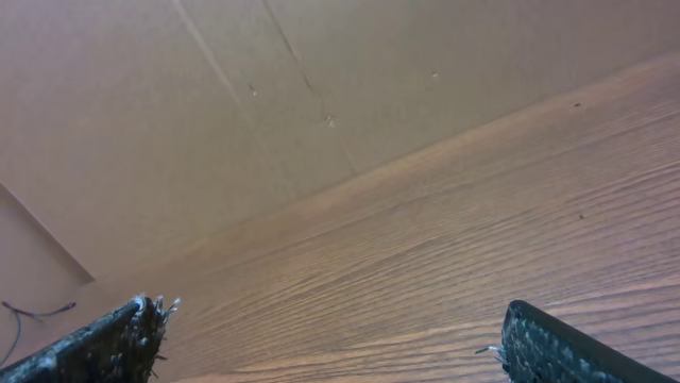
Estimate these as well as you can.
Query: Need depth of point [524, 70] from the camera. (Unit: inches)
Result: 21.0 inches
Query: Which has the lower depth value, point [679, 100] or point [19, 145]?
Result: point [679, 100]
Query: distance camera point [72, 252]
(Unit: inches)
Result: 35.6 inches
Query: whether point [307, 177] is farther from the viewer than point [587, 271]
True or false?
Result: true
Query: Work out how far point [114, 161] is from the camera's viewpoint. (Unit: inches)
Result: 29.2 inches
